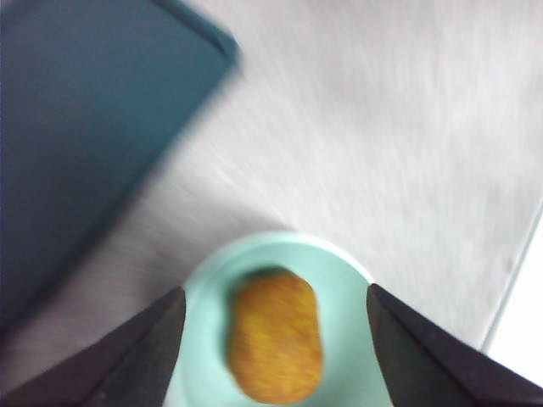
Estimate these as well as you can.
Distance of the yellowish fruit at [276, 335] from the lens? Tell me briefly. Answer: Depth: 0.202 m.
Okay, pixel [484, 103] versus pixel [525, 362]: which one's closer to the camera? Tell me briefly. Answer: Pixel [525, 362] is nearer the lens.
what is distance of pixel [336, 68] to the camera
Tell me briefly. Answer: 0.314 m or so.
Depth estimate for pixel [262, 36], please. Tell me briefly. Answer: About 0.309 m from the camera.
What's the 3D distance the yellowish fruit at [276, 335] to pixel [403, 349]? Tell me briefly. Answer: Roughly 0.118 m in a straight line.
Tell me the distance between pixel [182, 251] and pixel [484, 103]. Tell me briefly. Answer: approx 0.278 m
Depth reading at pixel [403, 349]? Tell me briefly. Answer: The depth is 0.094 m.
